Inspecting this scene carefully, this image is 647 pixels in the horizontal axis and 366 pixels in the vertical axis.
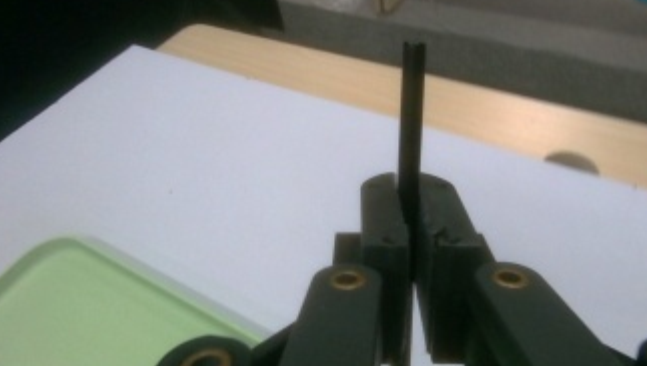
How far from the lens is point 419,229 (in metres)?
0.09

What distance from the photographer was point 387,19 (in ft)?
5.92

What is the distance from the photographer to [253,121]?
45.7 centimetres

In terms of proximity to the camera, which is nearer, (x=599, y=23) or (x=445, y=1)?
(x=599, y=23)

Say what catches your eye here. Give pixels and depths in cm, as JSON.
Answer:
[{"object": "green tray", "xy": [29, 307], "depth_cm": 35.7}, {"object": "thin black chopstick", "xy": [411, 107], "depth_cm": 9.2}]

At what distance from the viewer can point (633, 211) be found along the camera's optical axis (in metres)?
0.30

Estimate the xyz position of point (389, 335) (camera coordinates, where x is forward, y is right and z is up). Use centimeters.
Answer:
(8.0, 1.2, -2.8)

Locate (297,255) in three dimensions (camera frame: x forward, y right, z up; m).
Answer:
(0.341, -0.019, -0.056)

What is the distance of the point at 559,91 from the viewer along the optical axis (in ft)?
4.49

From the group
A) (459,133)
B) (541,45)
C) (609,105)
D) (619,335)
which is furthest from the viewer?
(541,45)

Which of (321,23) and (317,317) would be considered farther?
(321,23)

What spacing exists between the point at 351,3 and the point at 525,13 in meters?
0.73

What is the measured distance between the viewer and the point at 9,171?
0.47 m

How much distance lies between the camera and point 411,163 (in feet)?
0.31

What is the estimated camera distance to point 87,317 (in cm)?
34.0

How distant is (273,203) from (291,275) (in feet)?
0.24

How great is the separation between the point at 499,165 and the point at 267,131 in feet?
0.74

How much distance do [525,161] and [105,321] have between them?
353 mm
